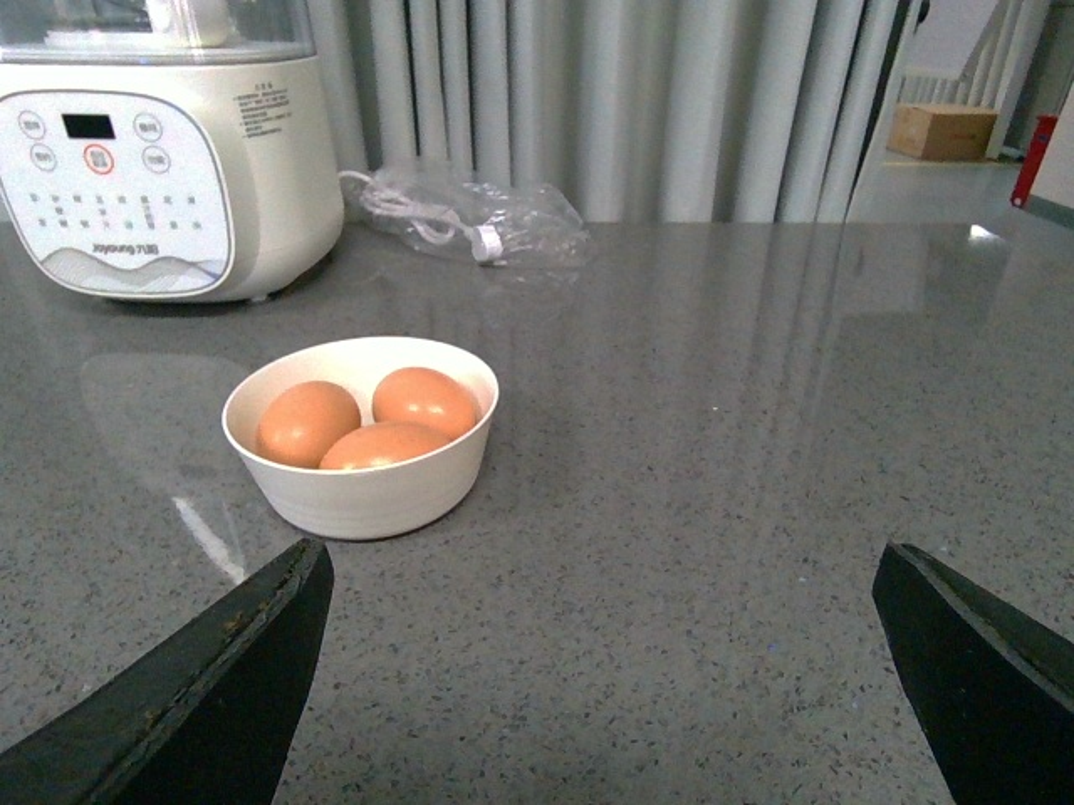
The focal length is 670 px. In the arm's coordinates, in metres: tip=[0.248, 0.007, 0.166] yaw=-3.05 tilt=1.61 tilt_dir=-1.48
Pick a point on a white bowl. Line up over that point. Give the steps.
White bowl: at (381, 502)
Where the gripper would land: below the picture
Error right in the picture: about -0.071 m
Error up in the picture: about 0.133 m
Picture right, in the arm's axes = (cos(yaw), sin(yaw)) = (cos(-3.05), sin(-3.05)) = (-0.996, -0.091)
Picture up, in the arm's axes = (-sin(yaw), cos(yaw)) = (0.091, -0.996)
Move = error right * picture right + error up * picture up = -0.071 * (-0.996, -0.091) + 0.133 * (0.091, -0.996) = (0.083, -0.126) m
Target = tip + move = (0.248, 0.007) + (0.083, -0.126) = (0.331, -0.119) m
Length of the move = sqrt(0.083^2 + (-0.126)^2) = 0.151 m
Lined up before the move (within 0.02 m)? 0.151 >= 0.02, so no
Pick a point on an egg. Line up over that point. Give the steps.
Egg: at (314, 411)
Where the gripper would land: below the picture
Error right in the picture: about -0.107 m
Error up in the picture: about 0.178 m
Picture right, in the arm's axes = (cos(yaw), sin(yaw)) = (cos(-3.05), sin(-3.05)) = (-0.996, -0.091)
Picture up, in the arm's axes = (-sin(yaw), cos(yaw)) = (0.091, -0.996)
Move = error right * picture right + error up * picture up = -0.107 * (-0.996, -0.091) + 0.178 * (0.091, -0.996) = (0.123, -0.168) m
Target = tip + move = (0.248, 0.007) + (0.123, -0.168) = (0.371, -0.161) m
Length of the move = sqrt(0.123^2 + (-0.168)^2) = 0.208 m
Lined up before the move (within 0.02 m)? 0.208 >= 0.02, so no
